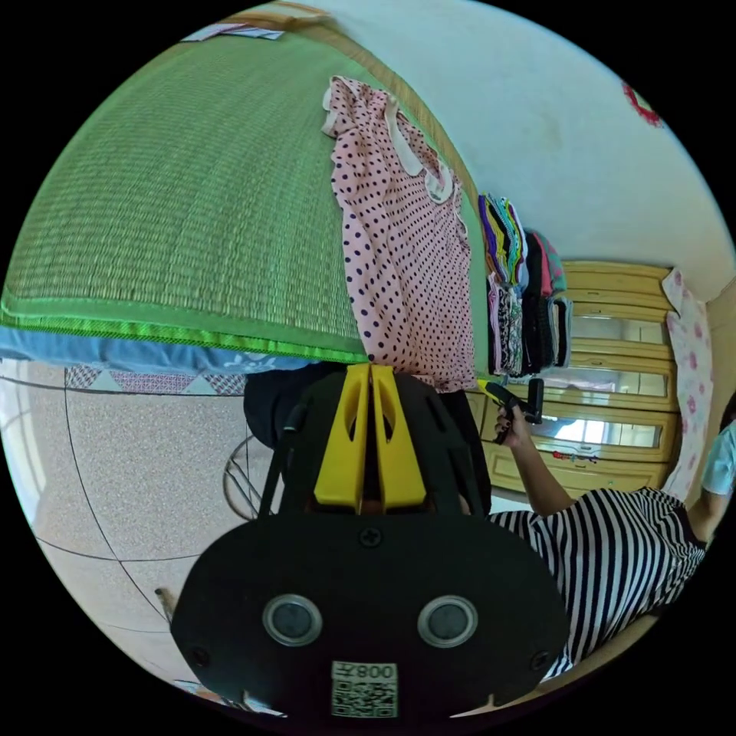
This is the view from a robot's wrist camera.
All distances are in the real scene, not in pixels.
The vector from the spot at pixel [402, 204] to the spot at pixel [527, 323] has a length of 1211 mm.
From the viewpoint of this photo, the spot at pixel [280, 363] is 231 mm away.
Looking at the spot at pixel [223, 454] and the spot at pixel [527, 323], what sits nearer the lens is the spot at pixel [223, 454].
